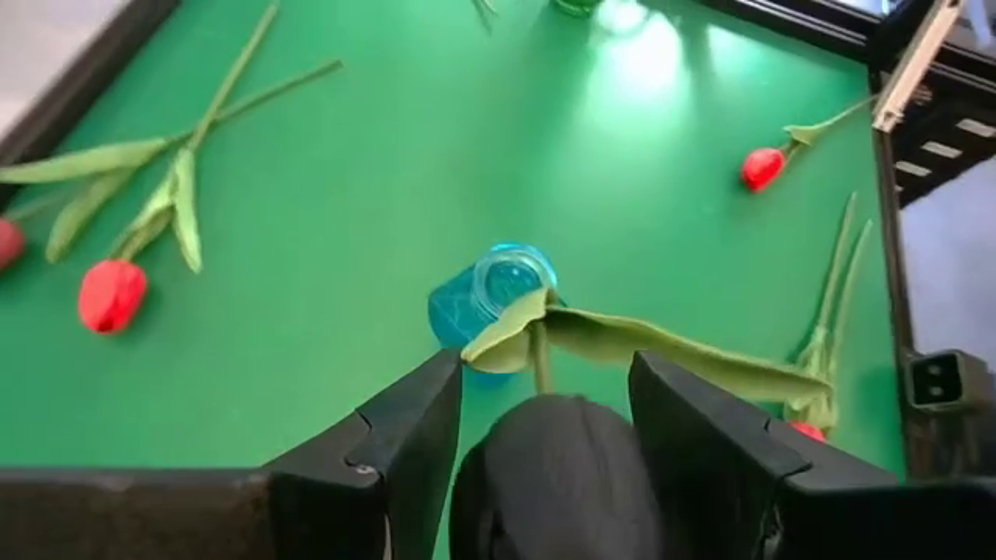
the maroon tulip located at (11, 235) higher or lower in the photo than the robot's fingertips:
higher
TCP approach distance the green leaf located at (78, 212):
25.3 cm
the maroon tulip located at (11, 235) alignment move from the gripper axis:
33.3 cm to the left, 2.6 cm down
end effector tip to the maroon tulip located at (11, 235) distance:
40.0 cm
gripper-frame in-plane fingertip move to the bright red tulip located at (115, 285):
26.1 cm to the left, 5.5 cm down
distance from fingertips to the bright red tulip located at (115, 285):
33.6 cm
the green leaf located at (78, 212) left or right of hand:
left
